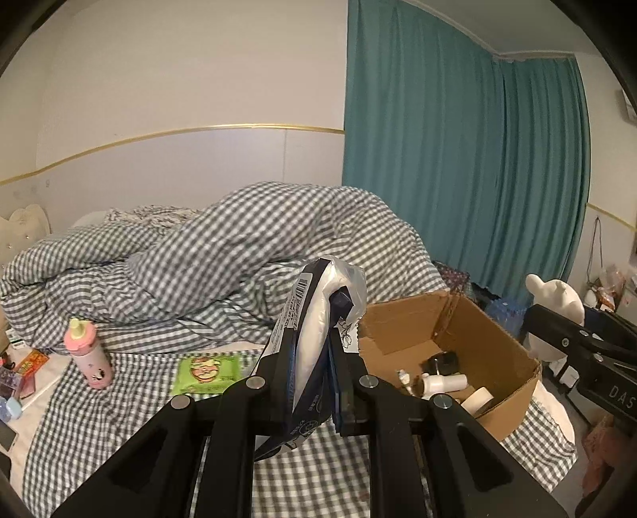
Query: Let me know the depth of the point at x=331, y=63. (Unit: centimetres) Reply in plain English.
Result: The depth of the point at x=331, y=63 is 100.2 cm.
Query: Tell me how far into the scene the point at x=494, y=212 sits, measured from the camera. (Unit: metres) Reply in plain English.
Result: The point at x=494, y=212 sits 1.778 m from the camera.
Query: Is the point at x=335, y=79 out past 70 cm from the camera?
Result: Yes.
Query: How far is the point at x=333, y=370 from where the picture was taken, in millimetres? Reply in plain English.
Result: Measured from the camera, the point at x=333, y=370 is 83 mm away.
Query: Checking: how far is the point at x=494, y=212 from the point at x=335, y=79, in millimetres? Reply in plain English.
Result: In the real scene, the point at x=494, y=212 and the point at x=335, y=79 are separated by 1829 mm, point to point.
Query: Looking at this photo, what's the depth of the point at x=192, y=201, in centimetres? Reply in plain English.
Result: The point at x=192, y=201 appears at a camera distance of 118.0 cm.
